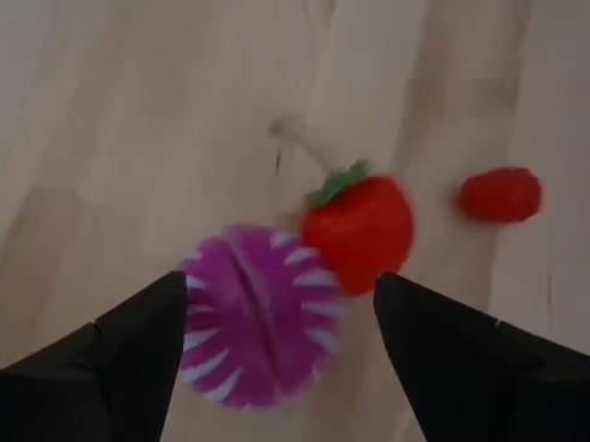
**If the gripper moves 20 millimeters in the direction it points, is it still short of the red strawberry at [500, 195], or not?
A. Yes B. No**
A

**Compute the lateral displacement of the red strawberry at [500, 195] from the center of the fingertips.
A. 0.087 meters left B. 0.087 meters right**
B

